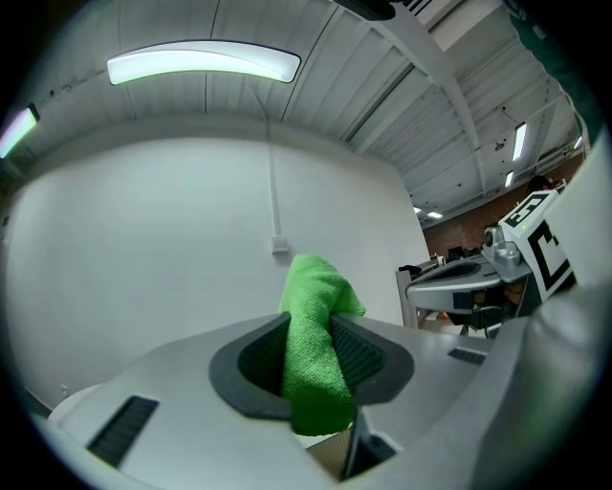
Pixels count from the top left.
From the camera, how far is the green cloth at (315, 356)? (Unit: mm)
87 mm
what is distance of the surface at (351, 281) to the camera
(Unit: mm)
892 mm
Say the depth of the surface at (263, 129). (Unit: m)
0.974 m
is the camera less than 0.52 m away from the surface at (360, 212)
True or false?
false
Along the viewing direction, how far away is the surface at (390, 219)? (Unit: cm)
131.5 cm
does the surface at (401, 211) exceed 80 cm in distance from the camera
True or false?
true
